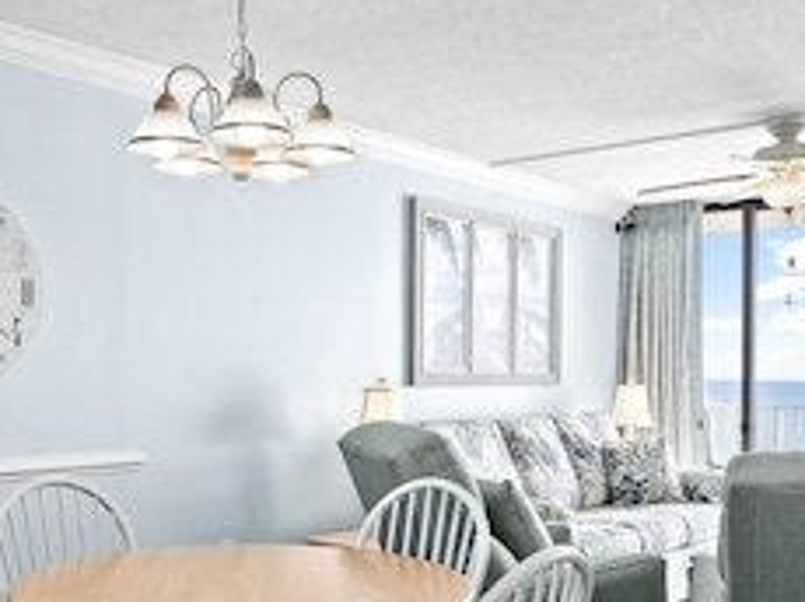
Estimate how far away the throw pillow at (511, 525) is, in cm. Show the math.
Opposite edges: (481, 480), (524, 560)
Actual span ≈ 29.5 cm
Apparent span = √((524 − 481)² + (560 − 480)²) = 91 px
Focal length ≈ 1070 px
Distance from the camera = focal length × actual span / apparent span = 1070 × 29.5 / 91 = 346.9 cm
